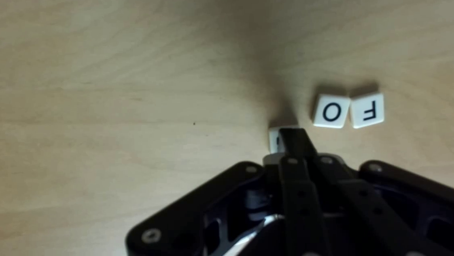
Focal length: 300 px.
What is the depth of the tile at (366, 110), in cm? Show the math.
Real size ≈ 1.9 cm
Edge pixels: (351, 114), (383, 106)
Apparent size = √((383 - 351)² + (114 - 106)²) = 33 px
Depth = focal length × real size / apparent size = 300 × 1.9 / 33 = 17.3 cm
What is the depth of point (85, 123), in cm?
15.8
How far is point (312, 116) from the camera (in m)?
0.172
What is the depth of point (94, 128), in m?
0.160
